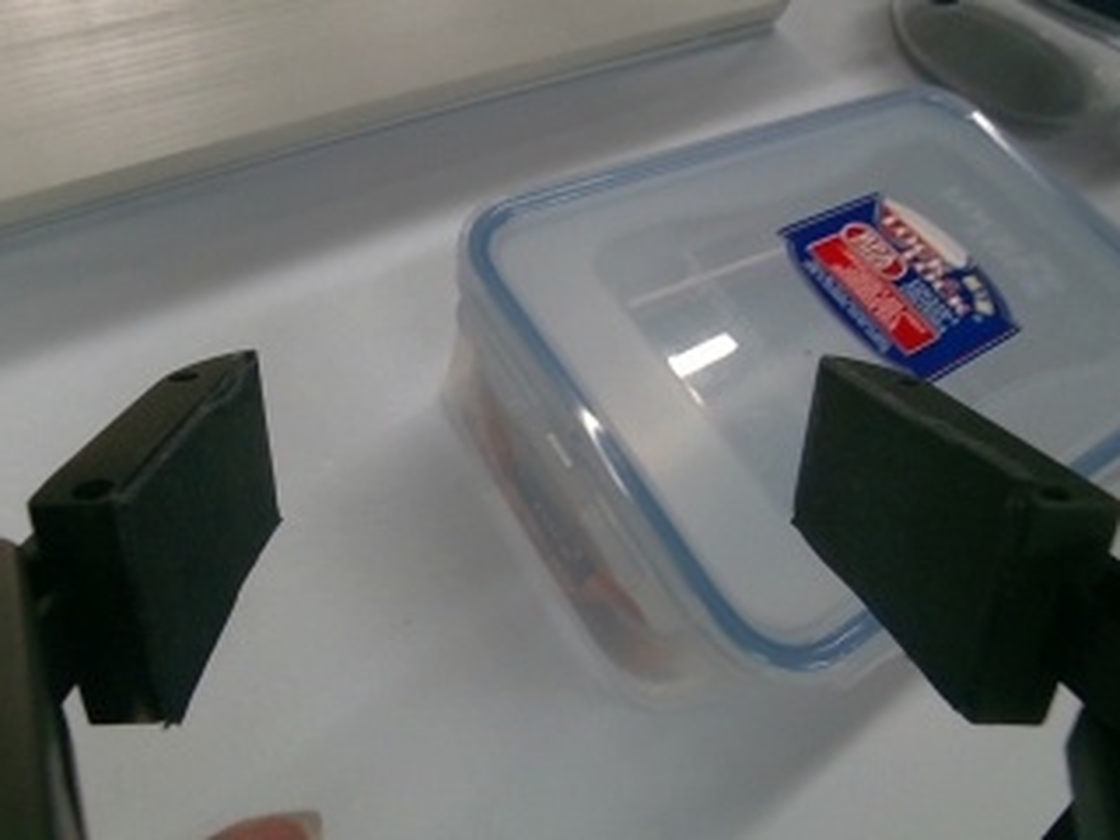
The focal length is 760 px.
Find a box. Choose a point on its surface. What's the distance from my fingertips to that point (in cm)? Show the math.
Where the fingertips would meet: at (520, 387), depth ≈ 10.8 cm
Box: at (855, 232), depth ≈ 19.4 cm
Forward = object depth − fingertip depth = 19.4 − 10.8 = 8.6 cm
Right of the fingertips ≈ 9.0 cm
Down from the fingertips ≈ -4.4 cm
Distance = √(forward² + right² + down²) = √(8.6² + 9.0² + (-4.4)²) = 13.2 cm
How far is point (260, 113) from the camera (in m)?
0.256
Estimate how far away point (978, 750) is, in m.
0.207
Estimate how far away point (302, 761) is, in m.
0.171
